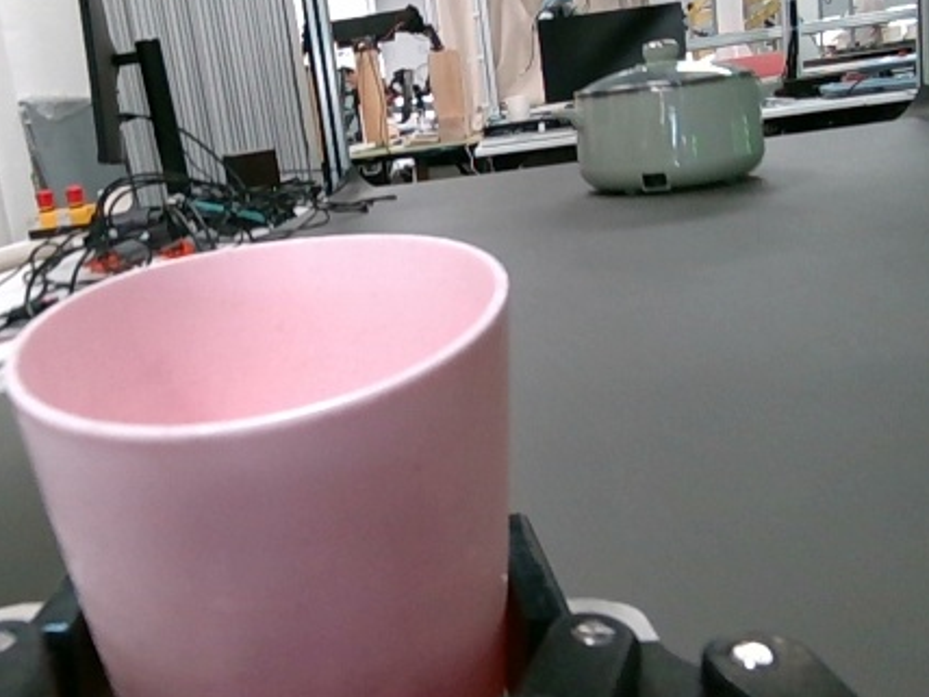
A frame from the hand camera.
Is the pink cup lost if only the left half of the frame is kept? no
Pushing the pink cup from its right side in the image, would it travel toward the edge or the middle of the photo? the edge
